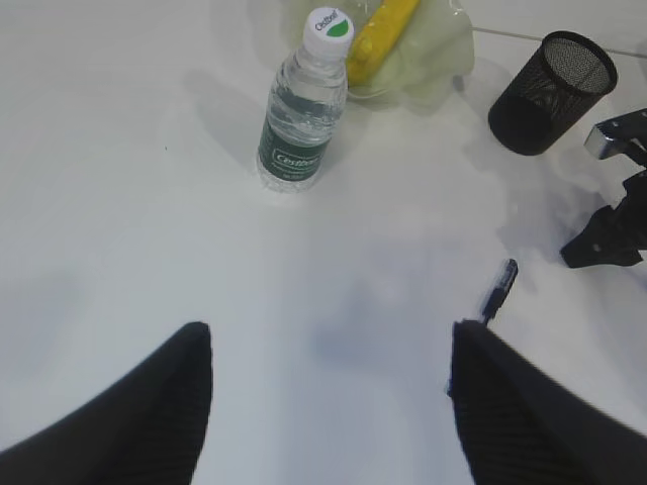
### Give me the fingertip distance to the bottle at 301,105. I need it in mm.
Around 271 millimeters, I'd say.

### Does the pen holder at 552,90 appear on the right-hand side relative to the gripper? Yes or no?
Yes.

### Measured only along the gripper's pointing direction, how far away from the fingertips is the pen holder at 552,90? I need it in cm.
39.5 centimeters along the approach axis.

